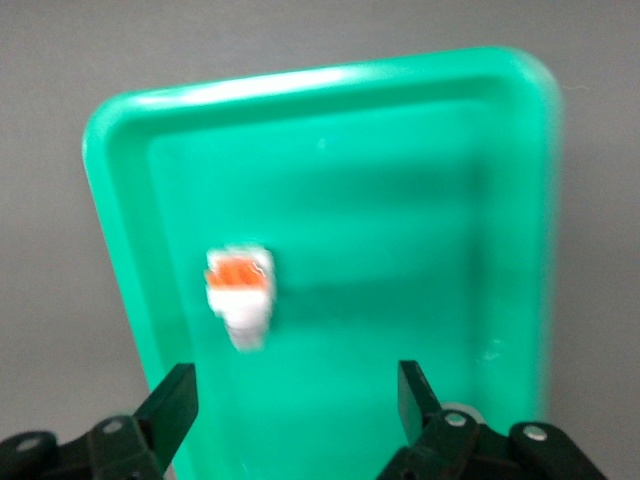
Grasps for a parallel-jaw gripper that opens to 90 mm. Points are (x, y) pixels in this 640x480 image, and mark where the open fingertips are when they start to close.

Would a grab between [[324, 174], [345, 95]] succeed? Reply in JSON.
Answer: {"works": false, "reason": "finger_hits_object"}

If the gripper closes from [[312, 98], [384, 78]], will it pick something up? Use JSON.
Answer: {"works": false, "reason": "too_narrow"}

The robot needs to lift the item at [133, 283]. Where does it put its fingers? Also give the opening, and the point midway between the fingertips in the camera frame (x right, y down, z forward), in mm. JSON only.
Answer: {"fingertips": [[342, 48], [354, 126]], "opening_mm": 43, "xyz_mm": [15, -90, 225]}

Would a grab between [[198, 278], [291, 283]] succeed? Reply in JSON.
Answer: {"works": true}

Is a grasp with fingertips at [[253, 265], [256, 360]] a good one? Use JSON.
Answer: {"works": false, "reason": "finger_hits_object"}

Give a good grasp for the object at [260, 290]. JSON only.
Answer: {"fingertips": [[205, 293], [290, 293]]}

